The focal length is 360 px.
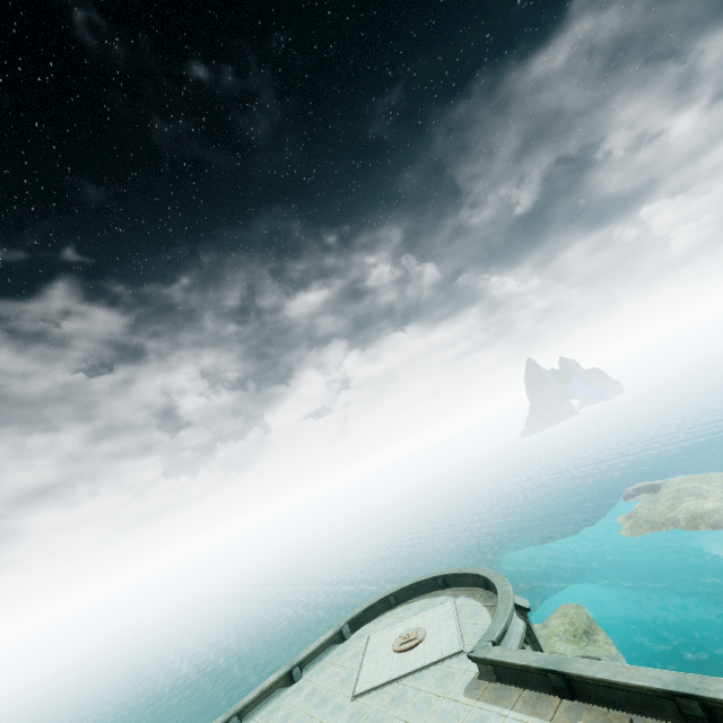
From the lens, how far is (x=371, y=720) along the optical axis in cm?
1480

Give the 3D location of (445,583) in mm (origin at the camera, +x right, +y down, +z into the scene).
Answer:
(5547, 14632, 23828)

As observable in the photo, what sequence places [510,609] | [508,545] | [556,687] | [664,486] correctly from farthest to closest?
[508,545], [664,486], [510,609], [556,687]

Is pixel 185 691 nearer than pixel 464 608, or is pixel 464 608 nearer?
pixel 464 608

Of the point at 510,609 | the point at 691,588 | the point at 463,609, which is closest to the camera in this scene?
the point at 510,609

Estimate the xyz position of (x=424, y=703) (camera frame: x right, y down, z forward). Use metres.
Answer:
(2.49, 13.59, 14.38)

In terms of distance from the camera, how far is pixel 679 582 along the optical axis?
34594mm

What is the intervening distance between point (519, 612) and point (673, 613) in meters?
25.0

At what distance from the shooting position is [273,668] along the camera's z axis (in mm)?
68125

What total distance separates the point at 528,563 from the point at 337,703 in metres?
45.4

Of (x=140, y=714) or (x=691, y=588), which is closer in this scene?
(x=691, y=588)

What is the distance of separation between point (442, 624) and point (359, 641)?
5940 mm

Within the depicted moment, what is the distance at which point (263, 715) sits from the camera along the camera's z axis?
18766 mm

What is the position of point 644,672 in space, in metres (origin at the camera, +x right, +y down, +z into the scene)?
(8.02, 8.82, 10.25)

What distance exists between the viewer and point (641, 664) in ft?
94.7

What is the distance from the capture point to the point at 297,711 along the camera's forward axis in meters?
17.8

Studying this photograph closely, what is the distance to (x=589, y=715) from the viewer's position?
34.8ft

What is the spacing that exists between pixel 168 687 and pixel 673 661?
9431 cm

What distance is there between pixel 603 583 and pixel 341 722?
36504 millimetres

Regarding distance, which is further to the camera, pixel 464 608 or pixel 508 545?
pixel 508 545

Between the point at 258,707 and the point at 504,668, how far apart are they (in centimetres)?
1427

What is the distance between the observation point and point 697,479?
44906 millimetres

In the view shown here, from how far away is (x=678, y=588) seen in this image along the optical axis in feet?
112
